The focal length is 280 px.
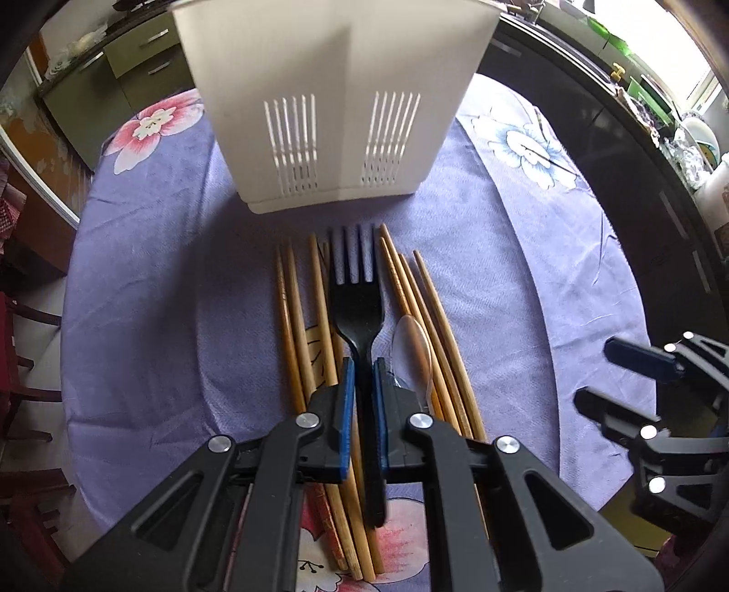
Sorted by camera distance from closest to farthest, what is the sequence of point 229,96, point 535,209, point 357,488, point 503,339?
1. point 229,96
2. point 357,488
3. point 503,339
4. point 535,209

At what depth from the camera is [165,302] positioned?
0.516 feet

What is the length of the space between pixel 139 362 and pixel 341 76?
204 millimetres

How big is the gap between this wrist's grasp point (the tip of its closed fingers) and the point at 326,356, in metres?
0.032

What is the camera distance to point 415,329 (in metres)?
0.162

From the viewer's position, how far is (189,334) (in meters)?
0.153

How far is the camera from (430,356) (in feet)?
0.519

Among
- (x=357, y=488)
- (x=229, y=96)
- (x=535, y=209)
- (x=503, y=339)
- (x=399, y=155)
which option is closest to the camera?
(x=229, y=96)

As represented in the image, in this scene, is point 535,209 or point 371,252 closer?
point 371,252

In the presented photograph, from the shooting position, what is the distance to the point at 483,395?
160mm

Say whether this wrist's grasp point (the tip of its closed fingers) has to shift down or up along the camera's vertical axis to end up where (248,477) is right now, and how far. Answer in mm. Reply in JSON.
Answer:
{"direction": "down", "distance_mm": 18}

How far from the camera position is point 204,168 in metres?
0.194

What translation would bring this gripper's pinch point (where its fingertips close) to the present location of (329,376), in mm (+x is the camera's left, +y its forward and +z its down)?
(18, 21, 9)

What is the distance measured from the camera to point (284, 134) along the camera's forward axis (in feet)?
0.377

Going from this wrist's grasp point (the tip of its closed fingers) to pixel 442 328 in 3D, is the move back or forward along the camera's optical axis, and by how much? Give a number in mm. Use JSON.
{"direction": "forward", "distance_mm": 36}

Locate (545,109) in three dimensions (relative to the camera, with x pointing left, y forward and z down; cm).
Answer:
(-46.6, 47.4, -48.0)

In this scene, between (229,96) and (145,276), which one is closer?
(229,96)

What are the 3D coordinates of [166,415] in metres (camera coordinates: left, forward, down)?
(0.124, 0.135, 0.075)

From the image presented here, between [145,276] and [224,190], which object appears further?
[224,190]

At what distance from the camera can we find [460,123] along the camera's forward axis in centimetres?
24.3

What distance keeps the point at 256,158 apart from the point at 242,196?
0.034 meters

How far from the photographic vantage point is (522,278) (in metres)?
0.190

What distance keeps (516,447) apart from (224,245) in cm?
19.4

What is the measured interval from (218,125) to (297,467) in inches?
5.38

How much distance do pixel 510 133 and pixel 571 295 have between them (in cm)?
20.0

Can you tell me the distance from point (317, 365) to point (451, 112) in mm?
159

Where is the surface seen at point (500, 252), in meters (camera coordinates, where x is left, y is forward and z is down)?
(-0.106, 0.194, -0.035)
